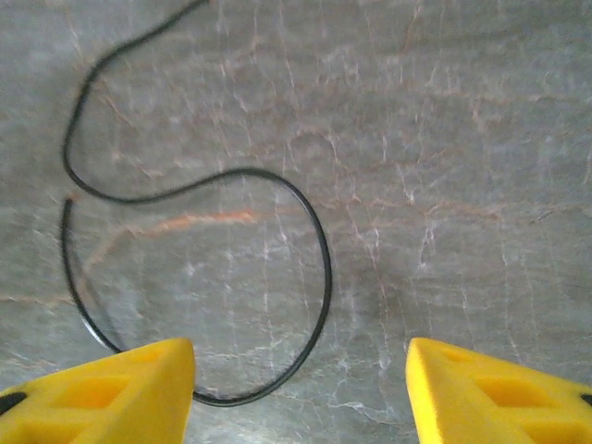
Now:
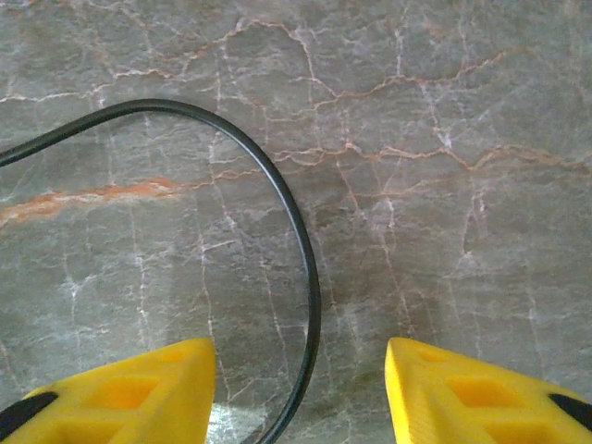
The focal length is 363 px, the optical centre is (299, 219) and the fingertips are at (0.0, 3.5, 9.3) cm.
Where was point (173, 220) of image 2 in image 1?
[252, 234]
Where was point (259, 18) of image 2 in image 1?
[309, 129]
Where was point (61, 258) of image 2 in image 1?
[186, 252]
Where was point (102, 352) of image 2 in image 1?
[200, 309]
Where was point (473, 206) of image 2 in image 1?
[426, 235]
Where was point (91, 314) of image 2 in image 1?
[197, 286]
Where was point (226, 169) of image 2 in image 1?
[284, 207]
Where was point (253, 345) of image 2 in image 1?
[290, 311]
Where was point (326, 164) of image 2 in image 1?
[341, 207]
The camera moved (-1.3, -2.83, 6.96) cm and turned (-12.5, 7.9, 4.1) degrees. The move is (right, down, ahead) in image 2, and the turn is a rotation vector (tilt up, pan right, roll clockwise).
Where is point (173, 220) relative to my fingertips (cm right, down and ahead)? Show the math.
In image 1: (252, 234)
Lens distortion: small
With the camera's turn undone = (252, 234) rotated by (12.5, -7.9, -4.1) degrees = (197, 159)
Disparity in y = 159 - 220 = -61 px
Pixels from centre = 159 - 219 = -60 px
Depth = (focal length * move down - pixels from centre * move ahead) / disparity = (363 * (-2.83) - (-60) * 6.96) / (-61) = (-1027.29 - (-417.6)) / (-61) = -609.69 / (-61) = 10.0 cm
Right of the camera = (x - centre x) * depth / focal length = (173 - 299) * 10.0 / 363 = -3.5 cm
Down from the camera = (y - centre y) * depth / focal length = (220 - 219) * 10.0 / 363 = 0.0 cm
Offset = (right, down, depth) - fingertips = (-3.5, 0.0, 10.0) - (0.0, 3.5, 9.3) = (-3.5, -3.5, 0.7) cm
Would closing now pinch that exact spot? no
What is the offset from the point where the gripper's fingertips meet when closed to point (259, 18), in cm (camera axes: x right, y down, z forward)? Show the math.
In image 1: (309, 129)
Lens distortion: small, but the point shifts too little to triangulate reliably
Depth: about 9.7 cm
Right of the camera = (x - centre x) * depth / focal length = (259 - 299) * 9.7 / 363 = -1.1 cm
Down from the camera = (y - centre y) * depth / focal length = (18 - 219) * 9.7 / 363 = -5.4 cm
Offset = (right, down, depth) - fingertips = (-1.1, -5.4, 9.7) - (0.0, 3.5, 9.3) = (-1.1, -8.9, 0.4) cm
Would closing now pinch that exact spot? no
